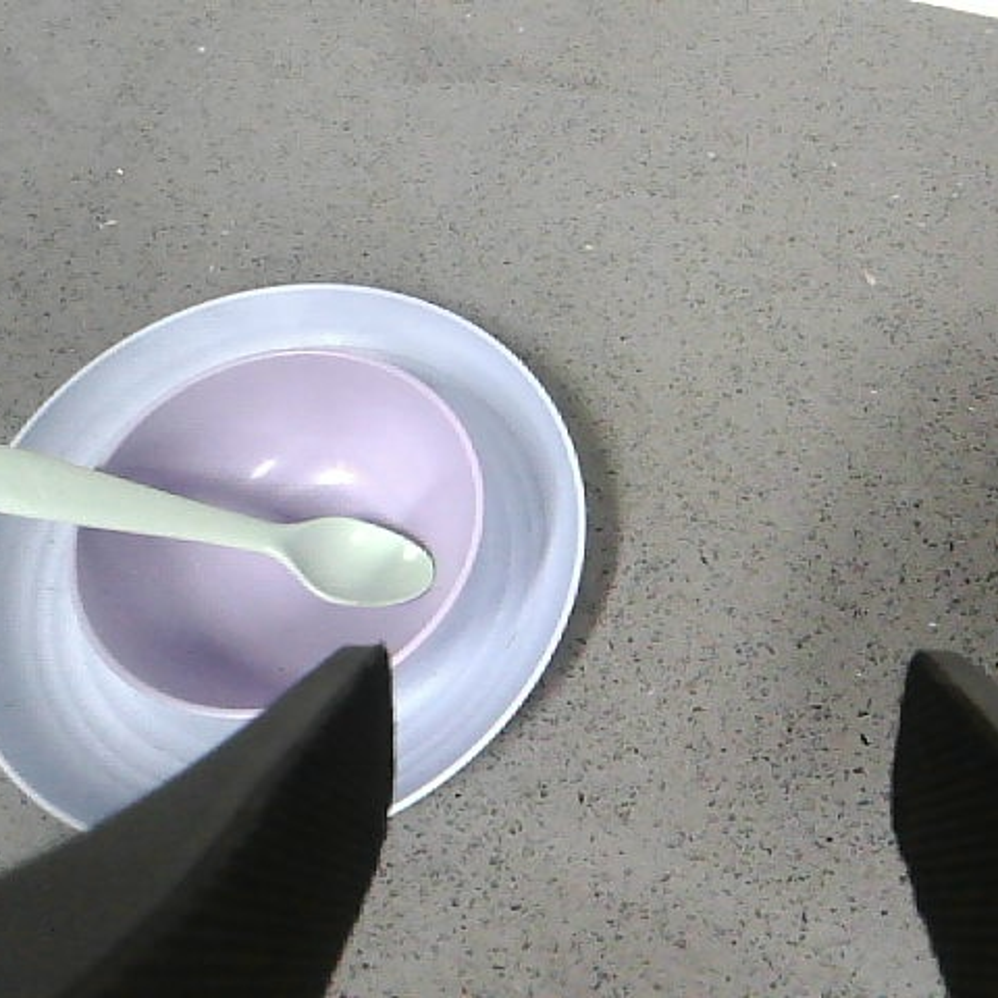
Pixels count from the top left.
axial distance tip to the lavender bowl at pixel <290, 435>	28 cm
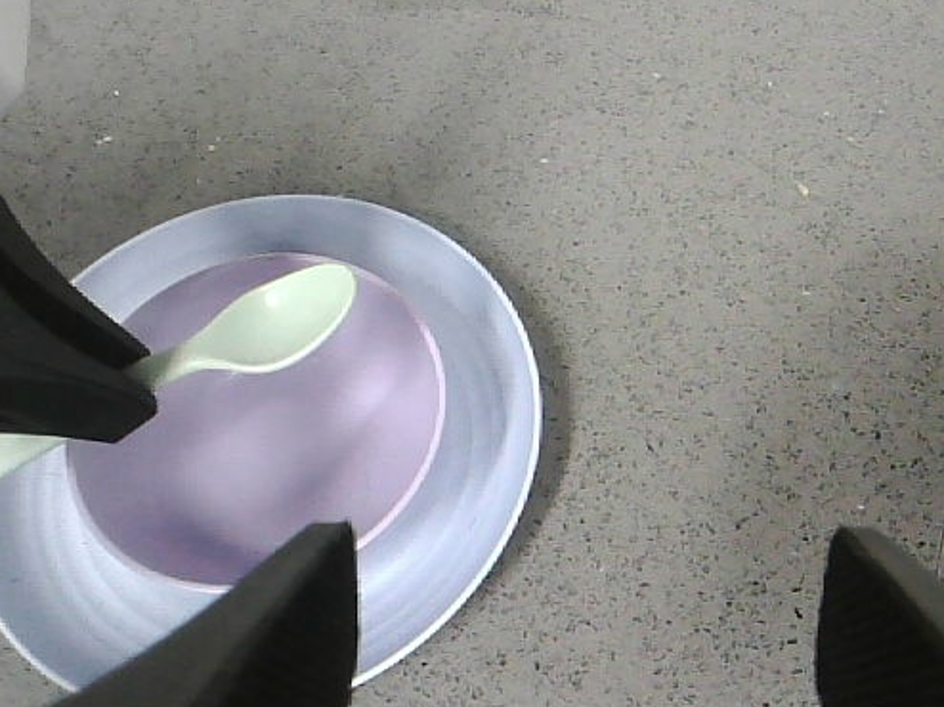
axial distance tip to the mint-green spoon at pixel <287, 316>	20 cm
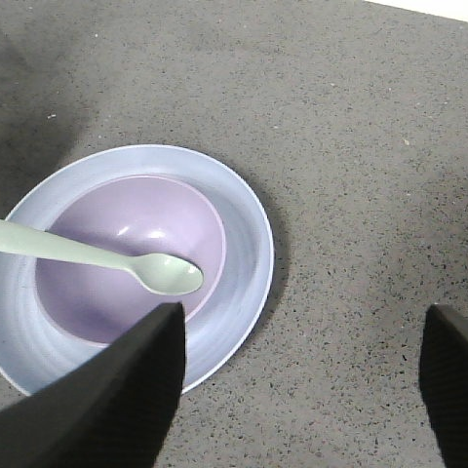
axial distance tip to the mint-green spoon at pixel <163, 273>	23 cm
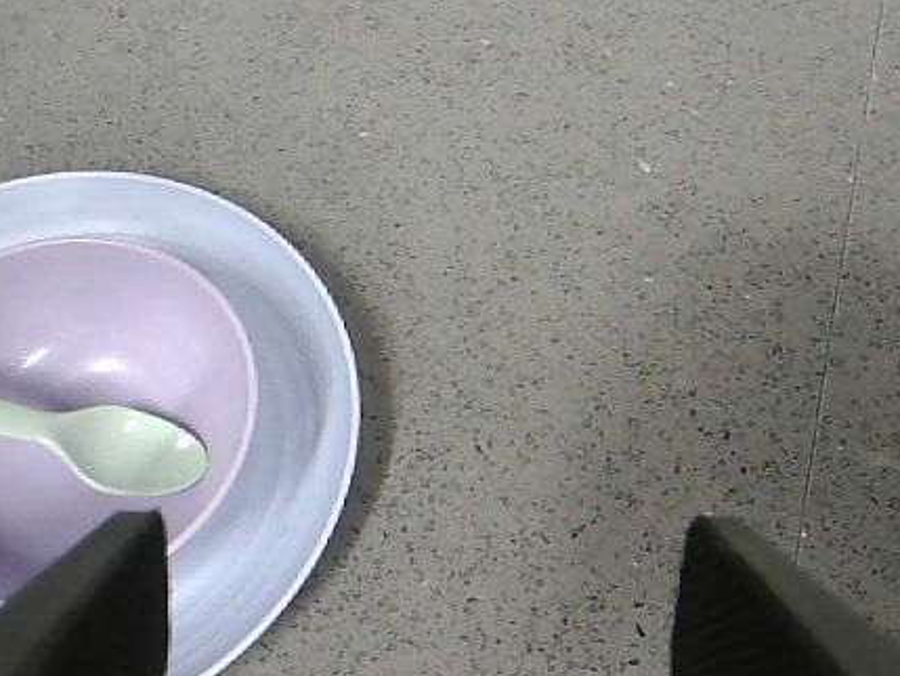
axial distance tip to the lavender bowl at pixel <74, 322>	28 cm
